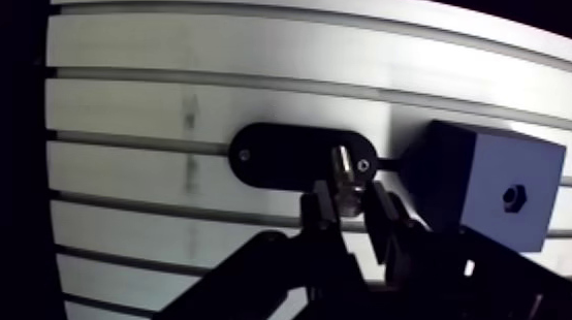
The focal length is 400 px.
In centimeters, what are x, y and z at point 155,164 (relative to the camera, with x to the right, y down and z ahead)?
(-9.6, 0.3, 28.1)

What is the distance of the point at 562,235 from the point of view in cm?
30.5

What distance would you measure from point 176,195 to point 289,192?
84mm

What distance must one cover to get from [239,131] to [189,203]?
68mm

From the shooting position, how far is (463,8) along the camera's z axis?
0.260 m

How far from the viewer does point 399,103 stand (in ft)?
0.902

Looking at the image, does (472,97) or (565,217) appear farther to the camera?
(565,217)

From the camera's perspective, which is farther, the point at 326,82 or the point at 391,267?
the point at 326,82

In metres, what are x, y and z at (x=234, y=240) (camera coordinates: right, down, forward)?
(-0.039, 0.061, 0.295)

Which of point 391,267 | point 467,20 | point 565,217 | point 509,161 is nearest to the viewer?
point 391,267

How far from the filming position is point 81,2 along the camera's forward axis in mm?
254

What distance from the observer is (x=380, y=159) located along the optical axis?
28.6 centimetres

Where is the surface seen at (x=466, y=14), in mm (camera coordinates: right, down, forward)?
(135, -108, 260)

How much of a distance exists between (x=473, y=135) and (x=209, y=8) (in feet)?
0.641

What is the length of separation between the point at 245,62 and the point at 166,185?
107 millimetres

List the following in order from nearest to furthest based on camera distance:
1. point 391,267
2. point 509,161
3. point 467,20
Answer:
point 391,267
point 509,161
point 467,20

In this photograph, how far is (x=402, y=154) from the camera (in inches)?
11.13

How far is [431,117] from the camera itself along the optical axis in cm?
27.7

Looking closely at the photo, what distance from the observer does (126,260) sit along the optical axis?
0.303 m

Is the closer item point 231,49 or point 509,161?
point 509,161

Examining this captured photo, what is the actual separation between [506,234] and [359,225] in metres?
0.113

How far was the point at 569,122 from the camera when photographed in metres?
0.283

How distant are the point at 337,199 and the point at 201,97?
5.60 inches
